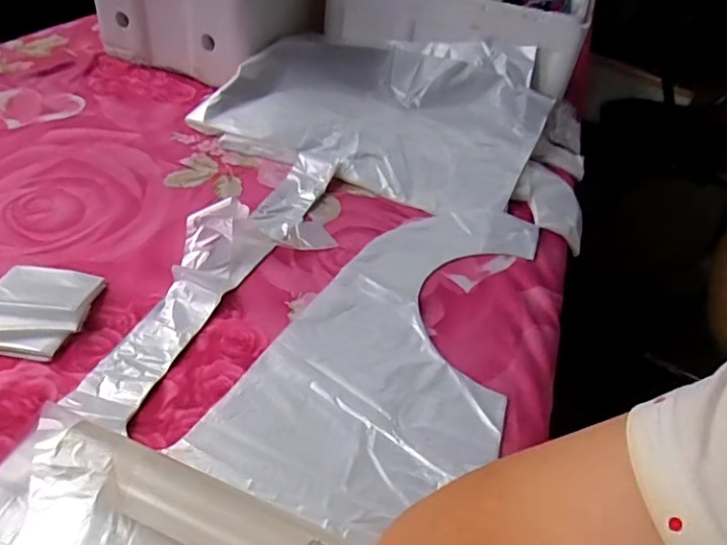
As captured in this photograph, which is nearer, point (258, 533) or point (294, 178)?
point (258, 533)

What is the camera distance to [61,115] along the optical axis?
0.686 meters

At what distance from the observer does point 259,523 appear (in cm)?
31.0

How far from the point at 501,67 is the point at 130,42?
0.562m

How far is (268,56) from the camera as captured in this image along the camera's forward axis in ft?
2.391

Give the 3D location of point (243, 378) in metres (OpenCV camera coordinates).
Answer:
(-0.095, 0.084, 0.419)

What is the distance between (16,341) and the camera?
403 millimetres

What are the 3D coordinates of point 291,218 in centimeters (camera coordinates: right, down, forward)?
(-7.9, -5.9, 57.9)

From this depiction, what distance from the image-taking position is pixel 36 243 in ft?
1.644

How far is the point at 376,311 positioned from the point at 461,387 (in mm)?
104

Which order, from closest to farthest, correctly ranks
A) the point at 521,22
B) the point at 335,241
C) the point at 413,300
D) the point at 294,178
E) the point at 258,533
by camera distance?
1. the point at 258,533
2. the point at 413,300
3. the point at 335,241
4. the point at 294,178
5. the point at 521,22

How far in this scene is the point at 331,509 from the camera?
1.146ft

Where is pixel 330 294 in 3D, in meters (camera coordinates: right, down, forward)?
(-0.031, 0.020, 0.500)

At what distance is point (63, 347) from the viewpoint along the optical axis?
16.30 inches

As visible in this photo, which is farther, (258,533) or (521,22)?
(521,22)

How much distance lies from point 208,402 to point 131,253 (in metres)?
0.191

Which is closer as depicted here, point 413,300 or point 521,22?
point 413,300

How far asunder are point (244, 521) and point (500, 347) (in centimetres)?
27.3

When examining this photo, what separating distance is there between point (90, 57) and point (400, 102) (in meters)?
0.494

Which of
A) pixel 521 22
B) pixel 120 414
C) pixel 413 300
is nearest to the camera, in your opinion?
pixel 120 414

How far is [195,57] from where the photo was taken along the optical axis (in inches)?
30.45

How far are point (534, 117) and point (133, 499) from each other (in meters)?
0.687

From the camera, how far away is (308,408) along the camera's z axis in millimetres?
407
